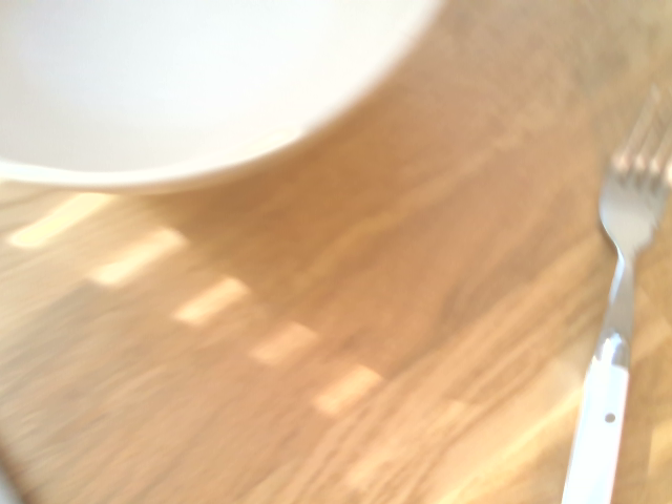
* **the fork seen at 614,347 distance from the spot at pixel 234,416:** 147 millimeters
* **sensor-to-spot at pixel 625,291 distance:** 251 millimeters
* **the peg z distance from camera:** peg not found
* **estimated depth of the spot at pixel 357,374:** 239 millimeters
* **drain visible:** no
